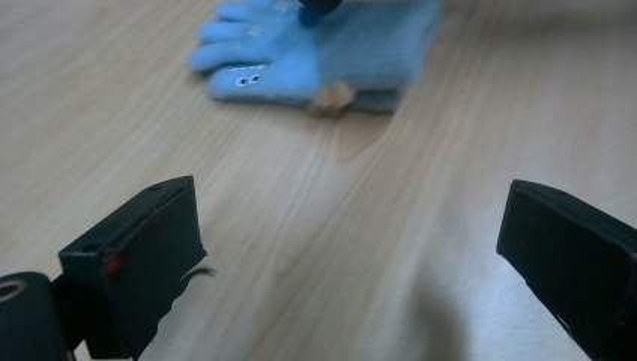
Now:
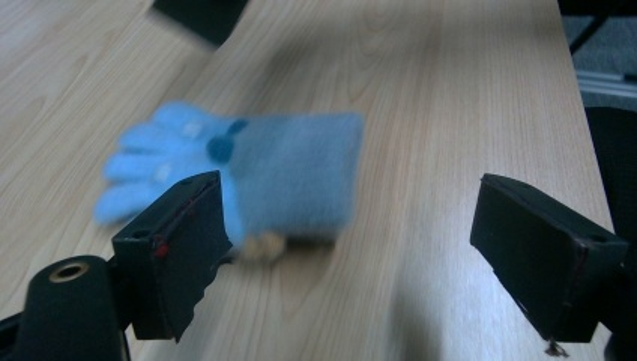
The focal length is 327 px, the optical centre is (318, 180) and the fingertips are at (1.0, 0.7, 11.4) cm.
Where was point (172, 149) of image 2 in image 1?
[263, 19]
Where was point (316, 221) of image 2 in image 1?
[386, 74]
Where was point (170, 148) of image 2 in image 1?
[261, 18]
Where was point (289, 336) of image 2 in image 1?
[342, 173]
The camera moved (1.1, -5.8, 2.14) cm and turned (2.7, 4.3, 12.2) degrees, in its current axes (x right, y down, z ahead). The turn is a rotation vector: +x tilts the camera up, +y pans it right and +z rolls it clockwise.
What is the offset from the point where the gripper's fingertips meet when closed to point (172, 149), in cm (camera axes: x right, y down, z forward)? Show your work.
Match in image 1: (263, 19)
Lens distortion: small
Corrected for the turn = (263, 19) rotated by (-2.7, -4.3, -12.2) degrees = (208, 52)
Disparity in y = 52 - 149 = -97 px
Pixels from centre = 52 - 180 = -128 px
Depth = (focal length * move down - pixels from centre * move ahead) / disparity = (327 * (-5.8) - (-128) * 2.14) / (-97) = (-1896.6 - (-273.92)) / (-97) = -1622.68 / (-97) = 16.7 cm
Right of the camera = (x - centre x) * depth / focal length = (172 - 318) * 16.7 / 327 = -7.5 cm
Down from the camera = (y - centre y) * depth / focal length = (149 - 180) * 16.7 / 327 = -1.6 cm
Offset = (right, down, depth) - fingertips = (-7.5, -1.6, 16.7) - (1.0, 0.7, 11.4) = (-8.5, -2.3, 5.3) cm
Between the fingers? no
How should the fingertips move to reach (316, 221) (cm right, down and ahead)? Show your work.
Match in image 1: (386, 74)
Lens distortion: small
Corrected for the turn = (386, 74) rotated by (-2.7, -4.3, -12.2) degrees = (339, 83)
Disparity in y = 83 - 221 = -138 px
Pixels from centre = 83 - 180 = -97 px
Depth = (focal length * move down - pixels from centre * move ahead) / disparity = (327 * (-5.8) - (-97) * 2.14) / (-138) = (-1896.6 - (-207.58)) / (-138) = -1689.02 / (-138) = 12.2 cm
Right of the camera = (x - centre x) * depth / focal length = (316 - 318) * 12.2 / 327 = -0.1 cm
Down from the camera = (y - centre y) * depth / focal length = (221 - 180) * 12.2 / 327 = 1.5 cm
Offset = (right, down, depth) - fingertips = (-0.1, 1.5, 12.2) - (1.0, 0.7, 11.4) = (-1.1, 0.8, 0.8) cm
Between the fingers? maybe
